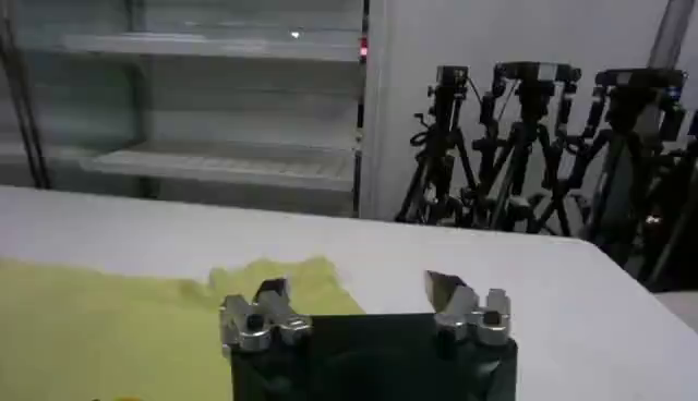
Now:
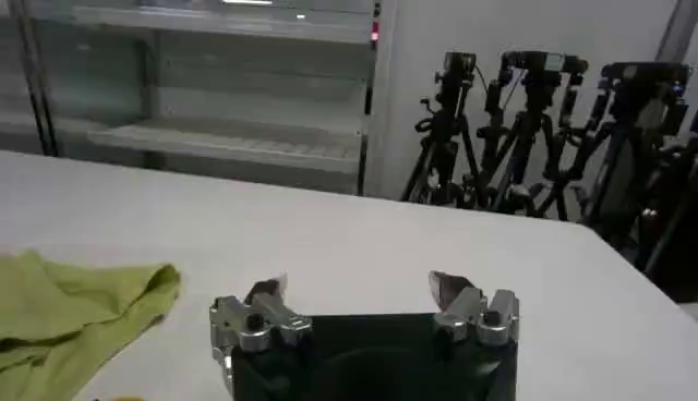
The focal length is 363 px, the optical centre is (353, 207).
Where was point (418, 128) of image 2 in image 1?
[412, 142]
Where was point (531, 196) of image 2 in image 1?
[531, 207]
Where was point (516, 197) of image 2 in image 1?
[515, 208]
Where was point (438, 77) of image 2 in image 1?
[431, 91]
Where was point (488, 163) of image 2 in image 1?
[485, 176]
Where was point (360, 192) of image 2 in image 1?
[356, 209]
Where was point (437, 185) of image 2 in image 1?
[435, 200]
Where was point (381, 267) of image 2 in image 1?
[376, 296]
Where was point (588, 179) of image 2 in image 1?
[588, 187]
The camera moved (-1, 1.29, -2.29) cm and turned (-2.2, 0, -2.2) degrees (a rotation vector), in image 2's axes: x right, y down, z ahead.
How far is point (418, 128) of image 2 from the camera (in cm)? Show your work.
In image 1: (412, 142)
Lens distortion: small
With the camera's turn undone = (412, 142) rotated by (2.2, 0, 2.2) degrees = (415, 130)
Parallax in x = 415 - 418 = -3 px, too small to triangulate
Depth: about 129.1 cm
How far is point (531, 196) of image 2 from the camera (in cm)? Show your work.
In image 1: (531, 207)
Lens distortion: small
With the camera's turn undone = (531, 207) rotated by (2.2, 0, 2.2) degrees = (531, 200)
Parallax in y = 200 - 196 = 4 px, too small to triangulate
Depth: about 123.0 cm
